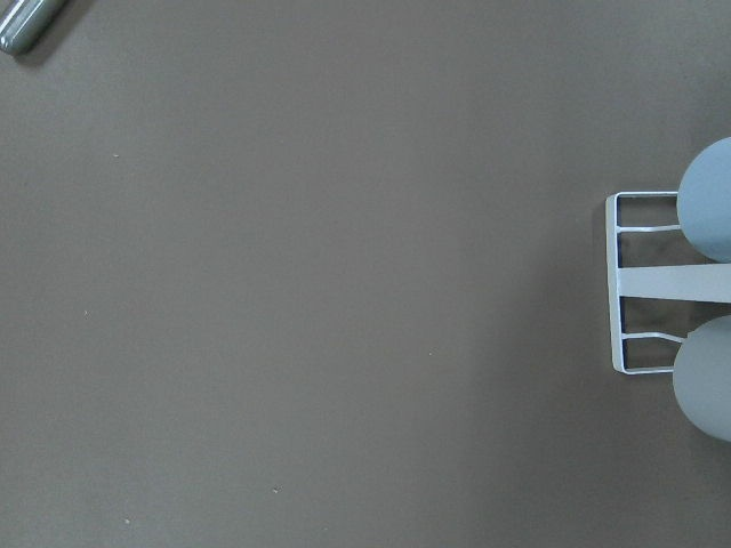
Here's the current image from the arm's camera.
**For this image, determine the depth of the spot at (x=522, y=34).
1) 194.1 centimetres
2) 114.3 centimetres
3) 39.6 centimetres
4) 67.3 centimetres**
3)

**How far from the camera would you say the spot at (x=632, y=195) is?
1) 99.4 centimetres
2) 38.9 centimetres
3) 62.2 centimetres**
2)

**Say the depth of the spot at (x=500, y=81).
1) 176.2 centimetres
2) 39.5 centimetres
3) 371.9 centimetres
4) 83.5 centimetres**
2)

